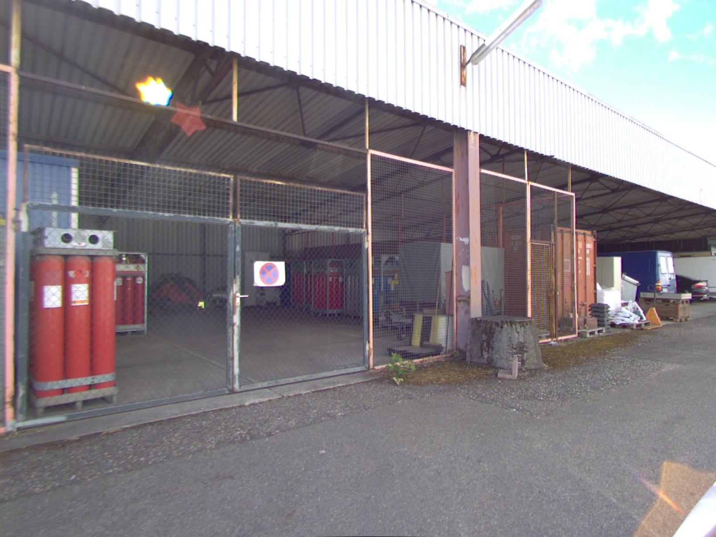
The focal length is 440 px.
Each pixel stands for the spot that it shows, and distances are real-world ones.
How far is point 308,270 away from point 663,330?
39.3 feet

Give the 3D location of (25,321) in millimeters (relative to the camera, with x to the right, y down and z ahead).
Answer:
(-3021, 468, 4140)

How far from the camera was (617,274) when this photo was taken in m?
14.0

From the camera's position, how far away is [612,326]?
430 inches

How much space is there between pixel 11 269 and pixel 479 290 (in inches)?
276

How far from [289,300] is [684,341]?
14.4 metres

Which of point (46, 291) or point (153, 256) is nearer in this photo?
point (46, 291)

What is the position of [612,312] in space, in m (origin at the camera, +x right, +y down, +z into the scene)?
(7.20, 1.19, 12.33)

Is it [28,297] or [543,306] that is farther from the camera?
[543,306]

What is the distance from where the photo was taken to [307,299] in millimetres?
17861

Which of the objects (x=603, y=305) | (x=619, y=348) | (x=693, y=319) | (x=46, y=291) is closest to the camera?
(x=46, y=291)

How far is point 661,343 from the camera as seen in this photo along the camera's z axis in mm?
9043

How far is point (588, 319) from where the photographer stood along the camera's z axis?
418 inches

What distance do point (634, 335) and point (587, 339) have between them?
1.39m

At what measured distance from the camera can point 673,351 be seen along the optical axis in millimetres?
8219

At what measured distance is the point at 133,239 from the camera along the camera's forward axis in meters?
17.5

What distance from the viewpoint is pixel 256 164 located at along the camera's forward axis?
46.6 ft

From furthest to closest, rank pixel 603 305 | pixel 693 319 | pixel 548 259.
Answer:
pixel 693 319
pixel 603 305
pixel 548 259

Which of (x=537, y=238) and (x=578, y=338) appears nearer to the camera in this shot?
(x=578, y=338)

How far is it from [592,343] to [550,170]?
9.56 metres

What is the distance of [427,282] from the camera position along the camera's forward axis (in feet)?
33.1

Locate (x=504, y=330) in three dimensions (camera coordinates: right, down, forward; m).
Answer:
(2.26, 0.92, 6.78)

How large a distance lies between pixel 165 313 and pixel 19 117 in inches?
522
